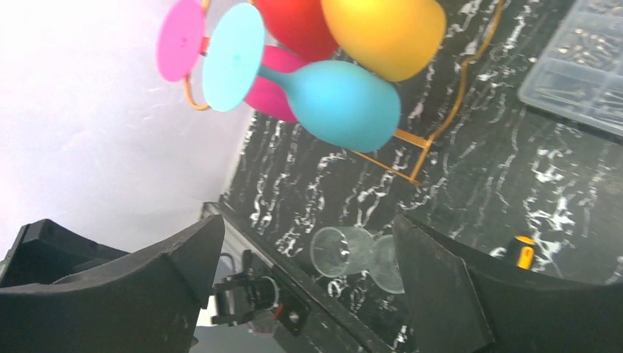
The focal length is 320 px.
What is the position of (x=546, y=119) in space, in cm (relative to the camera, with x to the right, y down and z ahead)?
(28.4, -7.3, 38.2)

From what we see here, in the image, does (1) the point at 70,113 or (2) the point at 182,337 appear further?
(1) the point at 70,113

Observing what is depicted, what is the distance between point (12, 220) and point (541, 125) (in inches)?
33.57

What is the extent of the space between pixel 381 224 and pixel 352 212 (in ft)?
0.193

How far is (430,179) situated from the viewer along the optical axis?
0.467 metres

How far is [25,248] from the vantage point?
0.729 ft

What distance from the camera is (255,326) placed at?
0.682m

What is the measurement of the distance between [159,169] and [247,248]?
0.267 metres

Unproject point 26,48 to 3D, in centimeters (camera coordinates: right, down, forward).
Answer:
(-44.7, -20.6, 49.3)

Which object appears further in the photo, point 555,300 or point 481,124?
point 481,124

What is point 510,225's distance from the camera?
0.396m

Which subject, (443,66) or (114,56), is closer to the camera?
(443,66)

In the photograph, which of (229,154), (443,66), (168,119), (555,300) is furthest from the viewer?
(229,154)

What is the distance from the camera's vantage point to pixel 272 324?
0.652 meters

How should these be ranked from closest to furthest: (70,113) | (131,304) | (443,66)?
1. (131,304)
2. (443,66)
3. (70,113)

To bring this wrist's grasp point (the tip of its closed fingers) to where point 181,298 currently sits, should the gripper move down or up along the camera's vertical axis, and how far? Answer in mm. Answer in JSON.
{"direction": "down", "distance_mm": 19}

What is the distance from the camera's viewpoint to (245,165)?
2.479ft

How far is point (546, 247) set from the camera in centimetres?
37.1

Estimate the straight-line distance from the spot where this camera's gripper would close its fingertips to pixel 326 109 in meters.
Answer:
0.147

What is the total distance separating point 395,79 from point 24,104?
59.3 centimetres

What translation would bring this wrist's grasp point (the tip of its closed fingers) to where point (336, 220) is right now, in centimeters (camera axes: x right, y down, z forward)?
(5.2, 5.6, 42.1)

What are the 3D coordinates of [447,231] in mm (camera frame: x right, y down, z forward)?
(190, 72, 445)

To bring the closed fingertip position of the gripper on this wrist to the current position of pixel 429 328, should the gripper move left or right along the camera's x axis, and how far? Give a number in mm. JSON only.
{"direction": "right", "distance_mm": 46}

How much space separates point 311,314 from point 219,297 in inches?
6.82

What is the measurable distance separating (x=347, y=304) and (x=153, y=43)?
1.978 feet

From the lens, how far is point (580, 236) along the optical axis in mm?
352

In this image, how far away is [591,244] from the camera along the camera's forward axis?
34.6 centimetres
